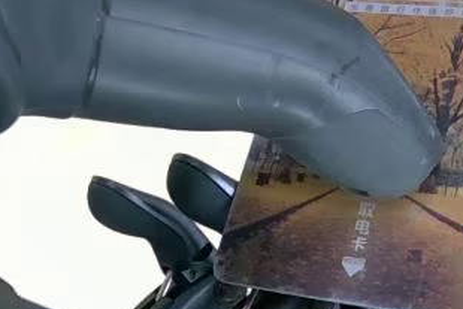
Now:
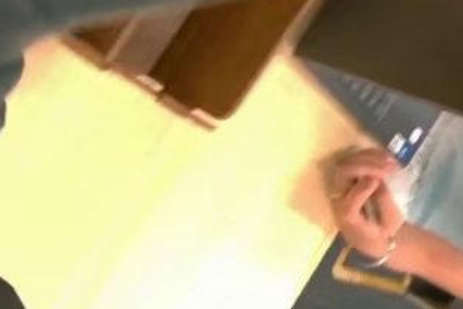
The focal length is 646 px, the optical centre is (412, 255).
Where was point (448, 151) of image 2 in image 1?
out of view
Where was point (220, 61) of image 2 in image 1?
out of view
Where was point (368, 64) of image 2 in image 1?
out of view
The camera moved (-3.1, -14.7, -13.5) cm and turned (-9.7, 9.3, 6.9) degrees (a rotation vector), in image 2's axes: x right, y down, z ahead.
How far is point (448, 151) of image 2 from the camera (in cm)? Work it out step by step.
In image 1: out of view, so can't triangulate
Depth by eye ≈ 106.8 cm
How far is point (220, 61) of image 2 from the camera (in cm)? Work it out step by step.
In image 1: out of view, so can't triangulate
Depth by eye ≈ 31.8 cm
